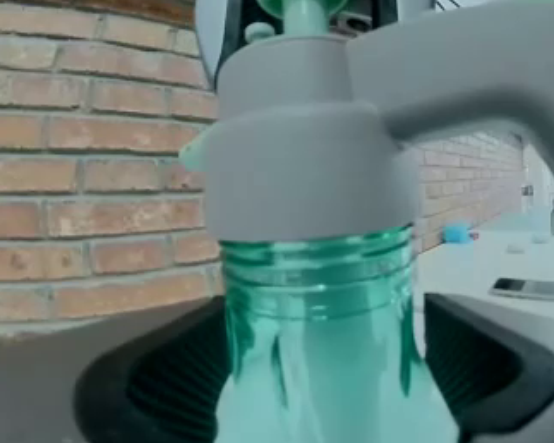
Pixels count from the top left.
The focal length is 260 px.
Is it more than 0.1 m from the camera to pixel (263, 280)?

No.

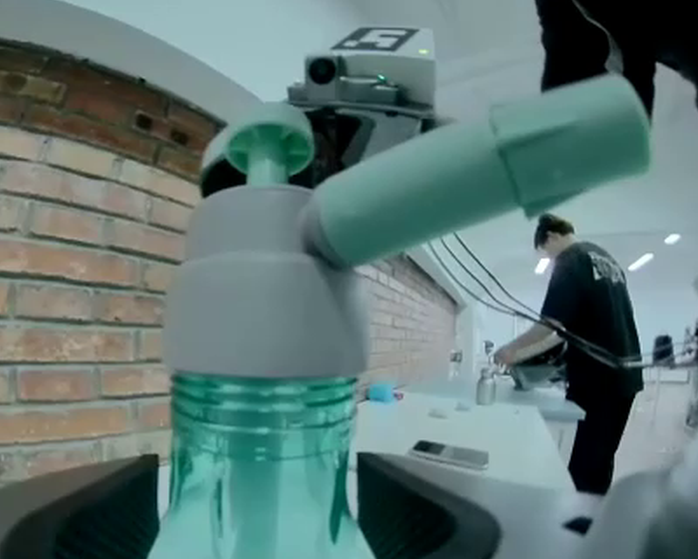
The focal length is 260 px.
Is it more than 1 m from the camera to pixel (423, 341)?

Yes.

